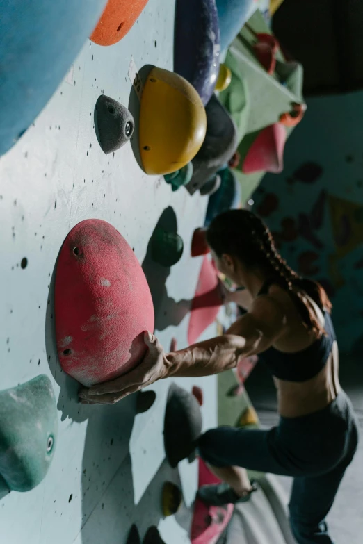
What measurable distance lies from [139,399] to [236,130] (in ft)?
2.67

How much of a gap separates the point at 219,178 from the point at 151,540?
3.64 feet

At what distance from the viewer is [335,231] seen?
397cm

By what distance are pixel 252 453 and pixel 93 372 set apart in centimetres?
84

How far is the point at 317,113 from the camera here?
12.5ft

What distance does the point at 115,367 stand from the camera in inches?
37.2

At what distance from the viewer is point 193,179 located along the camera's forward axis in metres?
1.62

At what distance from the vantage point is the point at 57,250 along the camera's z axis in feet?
2.83

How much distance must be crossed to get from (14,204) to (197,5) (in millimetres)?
836

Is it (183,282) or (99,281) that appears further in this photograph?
(183,282)

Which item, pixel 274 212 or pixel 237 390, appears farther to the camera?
pixel 274 212

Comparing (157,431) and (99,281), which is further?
(157,431)

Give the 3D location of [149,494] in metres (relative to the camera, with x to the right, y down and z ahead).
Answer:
(-0.09, 0.62, 1.53)

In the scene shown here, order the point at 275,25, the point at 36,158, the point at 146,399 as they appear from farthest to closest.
the point at 275,25 → the point at 146,399 → the point at 36,158

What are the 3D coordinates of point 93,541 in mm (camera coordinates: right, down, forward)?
(-185, 569, 1163)

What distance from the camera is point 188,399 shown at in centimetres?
169

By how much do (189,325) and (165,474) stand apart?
1.51 ft

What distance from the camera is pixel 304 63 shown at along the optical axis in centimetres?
372

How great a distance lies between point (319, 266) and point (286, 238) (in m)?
0.31

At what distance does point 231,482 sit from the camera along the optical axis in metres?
1.80

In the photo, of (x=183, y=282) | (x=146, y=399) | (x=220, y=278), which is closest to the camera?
(x=146, y=399)

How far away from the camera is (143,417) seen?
56.8 inches

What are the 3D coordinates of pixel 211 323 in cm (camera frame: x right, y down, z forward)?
(11, 18, 197)
